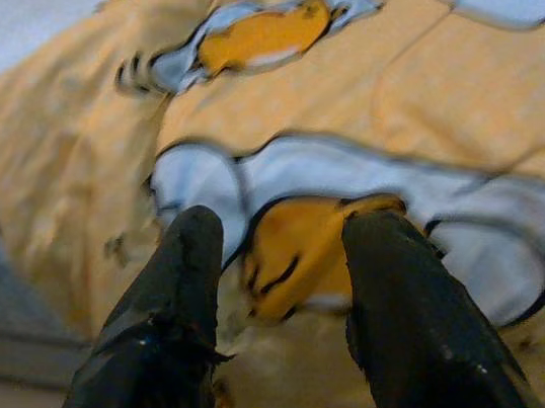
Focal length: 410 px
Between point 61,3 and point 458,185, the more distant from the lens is point 61,3.
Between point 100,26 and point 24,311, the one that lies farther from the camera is point 24,311.
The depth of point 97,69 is 0.338 metres.
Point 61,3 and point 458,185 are 0.646 metres apart.
